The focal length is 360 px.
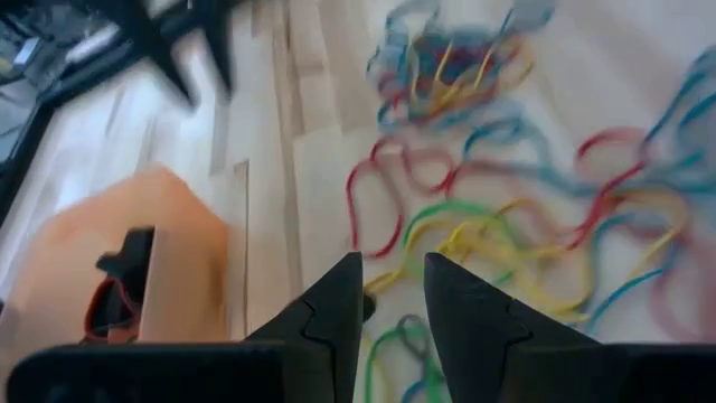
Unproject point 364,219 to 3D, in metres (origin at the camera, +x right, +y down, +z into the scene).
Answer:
(0.002, 0.010, 0.237)

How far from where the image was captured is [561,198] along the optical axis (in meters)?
0.194

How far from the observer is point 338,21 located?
0.359 metres

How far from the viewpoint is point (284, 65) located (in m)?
0.360

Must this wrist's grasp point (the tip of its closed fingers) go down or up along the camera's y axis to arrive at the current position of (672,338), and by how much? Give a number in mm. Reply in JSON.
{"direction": "down", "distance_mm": 37}

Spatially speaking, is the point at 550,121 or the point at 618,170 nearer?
the point at 618,170

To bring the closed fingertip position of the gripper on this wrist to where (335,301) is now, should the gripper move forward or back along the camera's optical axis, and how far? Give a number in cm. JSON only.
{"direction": "back", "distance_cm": 3.7}

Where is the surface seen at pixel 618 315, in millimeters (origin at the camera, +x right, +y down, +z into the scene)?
(115, 49, 160)

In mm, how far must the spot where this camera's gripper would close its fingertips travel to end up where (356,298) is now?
30

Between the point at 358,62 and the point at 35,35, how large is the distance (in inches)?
170.69

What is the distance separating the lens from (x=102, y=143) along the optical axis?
435 millimetres

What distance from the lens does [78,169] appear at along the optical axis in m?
0.427

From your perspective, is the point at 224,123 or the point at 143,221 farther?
the point at 224,123

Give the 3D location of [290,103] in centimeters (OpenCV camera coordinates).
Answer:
(-6.4, -9.1, 32.7)

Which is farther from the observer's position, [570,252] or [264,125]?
[264,125]

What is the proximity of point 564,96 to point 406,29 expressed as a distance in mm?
150

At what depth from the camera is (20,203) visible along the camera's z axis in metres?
0.443

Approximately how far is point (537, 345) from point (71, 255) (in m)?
0.334

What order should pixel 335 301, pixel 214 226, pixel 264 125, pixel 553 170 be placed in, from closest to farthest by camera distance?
pixel 335 301
pixel 553 170
pixel 214 226
pixel 264 125

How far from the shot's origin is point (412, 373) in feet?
0.598

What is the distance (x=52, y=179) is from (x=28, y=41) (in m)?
4.006

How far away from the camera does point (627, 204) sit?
0.179 meters

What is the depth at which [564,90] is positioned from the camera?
225 mm

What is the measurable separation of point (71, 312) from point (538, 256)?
0.317 metres

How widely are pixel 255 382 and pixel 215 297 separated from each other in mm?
230

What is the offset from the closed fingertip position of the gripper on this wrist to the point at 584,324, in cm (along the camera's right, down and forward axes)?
(9.1, 3.5, 5.4)

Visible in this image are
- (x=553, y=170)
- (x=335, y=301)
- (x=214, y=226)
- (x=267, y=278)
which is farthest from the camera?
(x=214, y=226)
